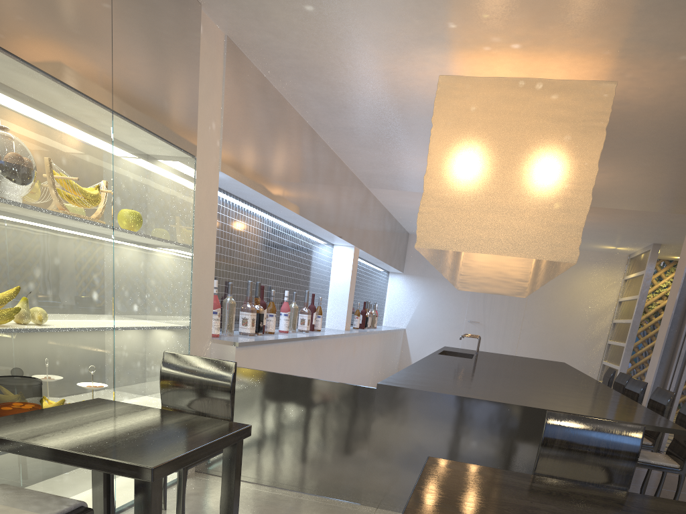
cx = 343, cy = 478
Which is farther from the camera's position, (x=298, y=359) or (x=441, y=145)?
(x=298, y=359)

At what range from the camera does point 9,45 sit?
0.88 meters

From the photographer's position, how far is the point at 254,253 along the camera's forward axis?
220cm

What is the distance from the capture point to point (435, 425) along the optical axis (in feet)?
5.10

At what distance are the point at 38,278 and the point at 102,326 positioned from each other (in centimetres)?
20

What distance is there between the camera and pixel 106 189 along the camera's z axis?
115 cm

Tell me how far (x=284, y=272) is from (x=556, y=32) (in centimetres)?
149

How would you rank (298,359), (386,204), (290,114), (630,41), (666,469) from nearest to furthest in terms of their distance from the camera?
(630,41)
(666,469)
(290,114)
(298,359)
(386,204)

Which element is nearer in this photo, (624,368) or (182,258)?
(182,258)

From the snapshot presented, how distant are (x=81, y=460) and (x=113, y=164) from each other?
0.72m

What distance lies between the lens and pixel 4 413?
1.01 m

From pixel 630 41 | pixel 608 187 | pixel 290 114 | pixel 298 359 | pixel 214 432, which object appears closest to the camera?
pixel 214 432

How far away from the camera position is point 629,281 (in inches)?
173

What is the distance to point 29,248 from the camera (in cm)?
99

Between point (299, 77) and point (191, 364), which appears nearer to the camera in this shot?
point (191, 364)

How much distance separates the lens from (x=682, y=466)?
1.69 meters

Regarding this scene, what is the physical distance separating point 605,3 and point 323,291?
2156 mm

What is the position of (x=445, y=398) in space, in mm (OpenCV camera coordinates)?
(285, -222, 1529)

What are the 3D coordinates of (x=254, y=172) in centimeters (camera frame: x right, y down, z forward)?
(-29, -100, 180)

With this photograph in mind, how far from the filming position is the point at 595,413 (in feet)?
4.92

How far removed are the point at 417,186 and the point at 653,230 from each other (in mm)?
1564

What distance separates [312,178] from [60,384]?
1.66 m

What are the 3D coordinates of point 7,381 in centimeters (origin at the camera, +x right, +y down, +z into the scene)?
(-61, -18, 100)
